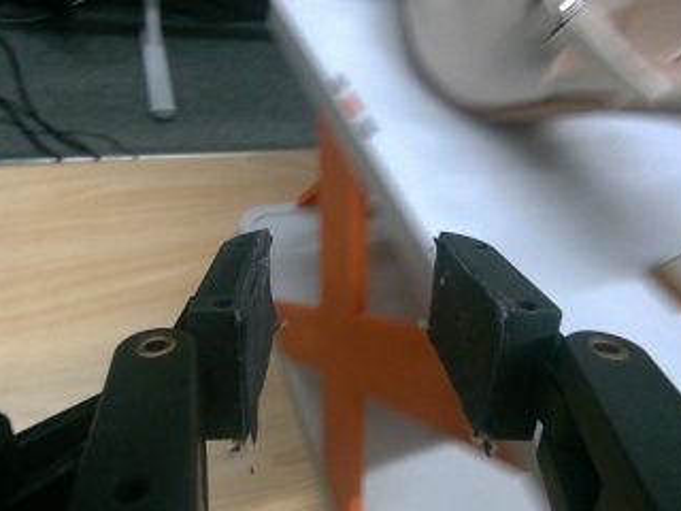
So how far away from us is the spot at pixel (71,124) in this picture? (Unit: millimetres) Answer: 1213mm
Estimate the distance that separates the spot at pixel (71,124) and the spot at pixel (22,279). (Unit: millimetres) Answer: 1145mm
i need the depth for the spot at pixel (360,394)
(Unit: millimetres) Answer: 197mm
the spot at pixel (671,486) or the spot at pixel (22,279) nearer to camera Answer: the spot at pixel (671,486)
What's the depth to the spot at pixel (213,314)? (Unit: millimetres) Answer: 69mm
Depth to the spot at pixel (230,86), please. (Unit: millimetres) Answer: 1507mm
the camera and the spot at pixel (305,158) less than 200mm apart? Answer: nope
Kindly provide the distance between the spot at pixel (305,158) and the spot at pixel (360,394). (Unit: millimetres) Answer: 262mm
